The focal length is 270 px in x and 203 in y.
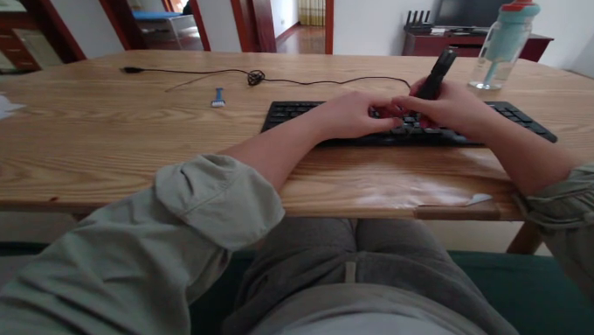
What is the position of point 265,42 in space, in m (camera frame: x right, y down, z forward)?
(-0.342, -1.759, 2.694)

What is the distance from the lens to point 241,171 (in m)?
0.235

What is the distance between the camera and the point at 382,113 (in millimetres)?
344

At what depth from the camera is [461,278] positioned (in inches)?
17.62

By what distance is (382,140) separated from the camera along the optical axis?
14.49 inches

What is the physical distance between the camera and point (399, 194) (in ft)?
0.941

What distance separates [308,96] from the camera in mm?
510

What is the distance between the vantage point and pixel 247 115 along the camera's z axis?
458mm

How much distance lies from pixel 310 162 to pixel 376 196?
0.101 m

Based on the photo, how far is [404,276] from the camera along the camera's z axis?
0.424 m

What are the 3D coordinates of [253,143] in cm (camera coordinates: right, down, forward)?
(-4.2, -3.4, 28.1)

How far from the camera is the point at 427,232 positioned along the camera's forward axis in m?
0.545

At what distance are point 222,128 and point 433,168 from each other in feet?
1.024

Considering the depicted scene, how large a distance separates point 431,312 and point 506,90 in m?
0.556

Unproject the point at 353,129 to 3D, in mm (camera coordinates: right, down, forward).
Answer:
(66, -59, 302)

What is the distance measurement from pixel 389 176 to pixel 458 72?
0.503m

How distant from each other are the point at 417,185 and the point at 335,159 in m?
0.108
